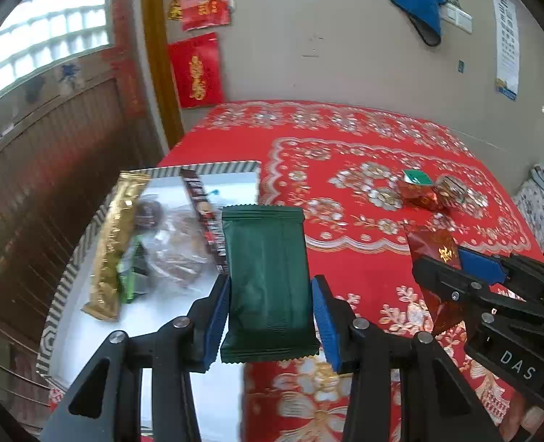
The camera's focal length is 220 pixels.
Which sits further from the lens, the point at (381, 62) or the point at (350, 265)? point at (381, 62)
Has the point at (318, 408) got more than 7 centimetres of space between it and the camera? yes
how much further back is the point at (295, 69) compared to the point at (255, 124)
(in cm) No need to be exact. 8
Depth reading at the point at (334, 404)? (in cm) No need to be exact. 13
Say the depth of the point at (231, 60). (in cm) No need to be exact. 57
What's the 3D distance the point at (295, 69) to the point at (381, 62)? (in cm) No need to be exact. 29
